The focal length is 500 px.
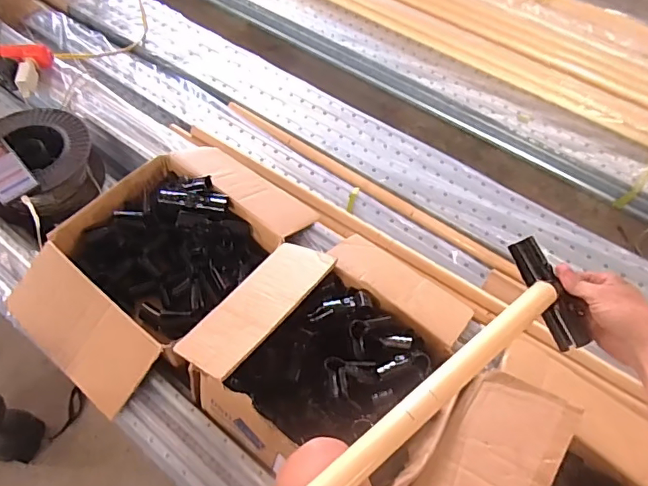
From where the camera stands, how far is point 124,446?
872 mm

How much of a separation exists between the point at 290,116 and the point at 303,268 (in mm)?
569

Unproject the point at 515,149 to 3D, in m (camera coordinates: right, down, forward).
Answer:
(0.481, -0.235, 1.294)

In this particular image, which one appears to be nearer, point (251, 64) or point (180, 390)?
point (180, 390)

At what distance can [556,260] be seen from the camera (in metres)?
1.062

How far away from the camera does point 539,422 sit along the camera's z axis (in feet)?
2.359

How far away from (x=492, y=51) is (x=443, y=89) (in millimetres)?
195

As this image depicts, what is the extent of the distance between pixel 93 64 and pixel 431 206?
37.61 inches

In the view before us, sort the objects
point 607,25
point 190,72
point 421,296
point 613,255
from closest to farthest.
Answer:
1. point 421,296
2. point 613,255
3. point 190,72
4. point 607,25

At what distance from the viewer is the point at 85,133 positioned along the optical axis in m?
1.070

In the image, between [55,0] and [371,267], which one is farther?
[55,0]

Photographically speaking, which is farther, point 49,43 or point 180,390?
point 49,43

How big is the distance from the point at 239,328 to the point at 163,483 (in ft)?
1.017

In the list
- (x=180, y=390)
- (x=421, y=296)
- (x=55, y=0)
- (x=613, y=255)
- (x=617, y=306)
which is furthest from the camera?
(x=55, y=0)

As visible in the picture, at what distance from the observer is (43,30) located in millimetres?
1368

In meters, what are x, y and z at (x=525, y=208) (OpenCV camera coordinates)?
(0.437, -0.076, 1.118)

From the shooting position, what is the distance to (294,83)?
130.5cm

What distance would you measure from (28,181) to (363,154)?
71.9 cm

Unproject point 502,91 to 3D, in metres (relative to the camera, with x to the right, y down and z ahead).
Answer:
(0.459, -0.391, 1.326)

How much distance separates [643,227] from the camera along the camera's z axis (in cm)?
120.1

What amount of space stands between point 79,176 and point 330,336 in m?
0.656

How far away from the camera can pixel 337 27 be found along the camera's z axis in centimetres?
144.2

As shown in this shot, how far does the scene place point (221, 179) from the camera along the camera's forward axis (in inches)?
37.70
